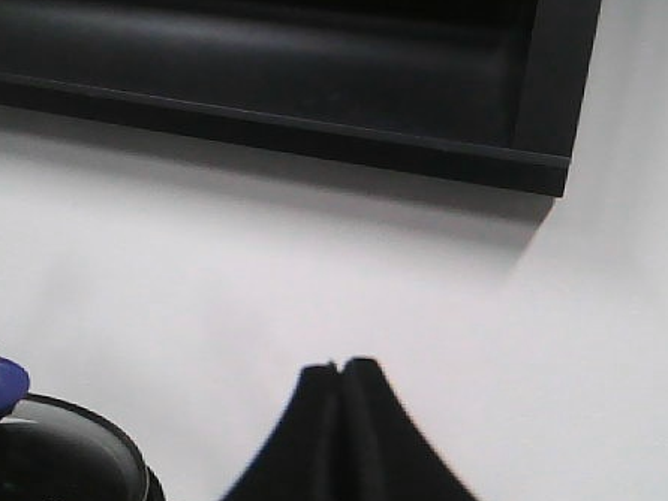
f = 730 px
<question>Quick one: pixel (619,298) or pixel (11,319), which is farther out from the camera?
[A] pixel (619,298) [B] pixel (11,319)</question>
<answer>[B] pixel (11,319)</answer>
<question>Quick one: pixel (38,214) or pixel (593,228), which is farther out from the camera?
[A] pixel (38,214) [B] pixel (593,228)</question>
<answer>[A] pixel (38,214)</answer>
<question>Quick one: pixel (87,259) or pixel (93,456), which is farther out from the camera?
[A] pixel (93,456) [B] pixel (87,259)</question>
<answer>[B] pixel (87,259)</answer>
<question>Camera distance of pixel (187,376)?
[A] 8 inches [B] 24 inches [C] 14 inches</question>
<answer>[B] 24 inches</answer>
